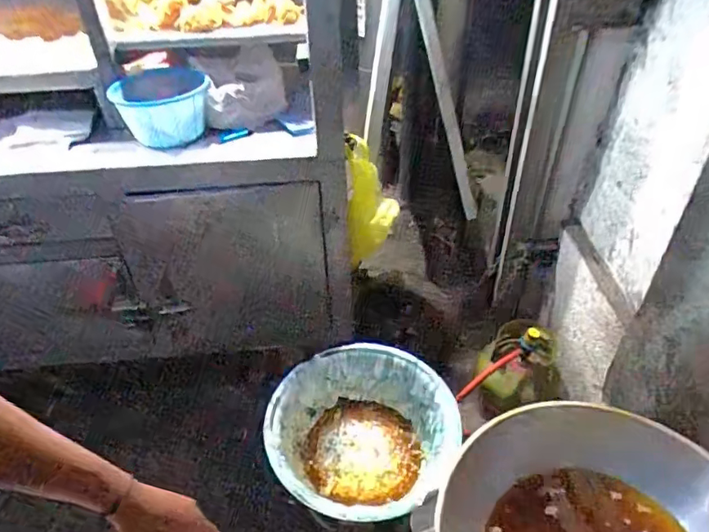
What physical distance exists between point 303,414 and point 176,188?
60.0cm

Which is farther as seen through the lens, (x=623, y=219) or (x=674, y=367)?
(x=623, y=219)

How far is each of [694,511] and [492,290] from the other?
3.605 feet

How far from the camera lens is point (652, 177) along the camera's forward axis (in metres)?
1.196

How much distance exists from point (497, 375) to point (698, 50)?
0.964 meters

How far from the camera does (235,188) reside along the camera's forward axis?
1.138 m

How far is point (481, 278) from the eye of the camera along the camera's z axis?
187.9cm

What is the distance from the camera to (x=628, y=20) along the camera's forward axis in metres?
1.116

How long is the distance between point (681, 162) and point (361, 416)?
90.2 centimetres

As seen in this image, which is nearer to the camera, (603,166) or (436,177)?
(603,166)

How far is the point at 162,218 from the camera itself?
1216mm

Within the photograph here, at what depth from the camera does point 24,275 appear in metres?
1.226

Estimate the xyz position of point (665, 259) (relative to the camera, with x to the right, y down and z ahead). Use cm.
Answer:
(68.4, -1.5, 113.3)

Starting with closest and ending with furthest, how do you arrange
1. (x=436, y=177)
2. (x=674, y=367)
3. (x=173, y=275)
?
(x=674, y=367) < (x=173, y=275) < (x=436, y=177)

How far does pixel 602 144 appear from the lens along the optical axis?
139.2 centimetres

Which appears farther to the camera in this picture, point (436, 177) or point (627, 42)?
point (436, 177)

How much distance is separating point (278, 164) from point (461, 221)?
1.306 metres

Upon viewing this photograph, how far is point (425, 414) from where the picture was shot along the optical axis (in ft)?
3.919

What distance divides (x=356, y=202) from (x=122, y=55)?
27.52 inches

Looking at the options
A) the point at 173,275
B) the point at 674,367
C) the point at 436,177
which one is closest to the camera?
the point at 674,367

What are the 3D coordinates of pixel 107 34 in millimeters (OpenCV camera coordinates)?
(-575, -539, 1199)

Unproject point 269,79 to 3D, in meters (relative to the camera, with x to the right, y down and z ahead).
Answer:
(-0.201, -0.440, 1.215)

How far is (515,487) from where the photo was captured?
0.922m
